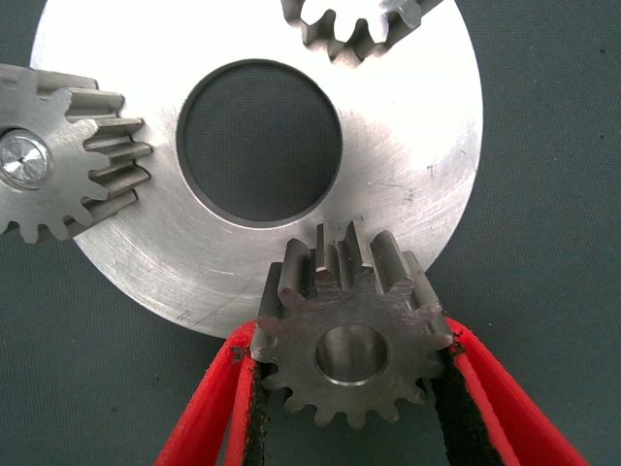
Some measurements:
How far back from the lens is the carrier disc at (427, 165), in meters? 0.12 m
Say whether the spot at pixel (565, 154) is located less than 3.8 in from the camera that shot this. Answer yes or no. No
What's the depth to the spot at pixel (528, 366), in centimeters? 15 cm
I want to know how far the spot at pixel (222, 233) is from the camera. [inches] 5 in
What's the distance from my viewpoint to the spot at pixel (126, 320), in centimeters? 14 cm
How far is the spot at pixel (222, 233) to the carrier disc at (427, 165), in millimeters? 71 mm
